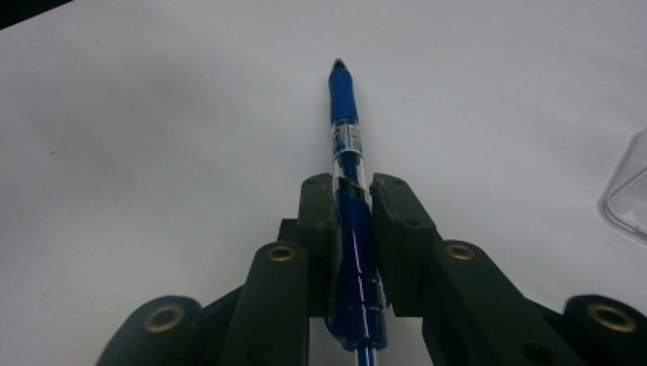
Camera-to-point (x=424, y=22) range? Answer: 206 millimetres.
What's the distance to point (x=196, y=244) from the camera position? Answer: 128 millimetres.
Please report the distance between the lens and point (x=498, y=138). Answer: 151 millimetres.
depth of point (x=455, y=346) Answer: 60 millimetres.
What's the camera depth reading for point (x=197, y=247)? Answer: 127 millimetres.
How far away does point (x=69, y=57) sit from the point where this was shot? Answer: 200 millimetres.
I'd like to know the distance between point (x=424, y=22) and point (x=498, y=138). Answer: 98 millimetres.
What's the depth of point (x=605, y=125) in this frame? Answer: 153 millimetres.
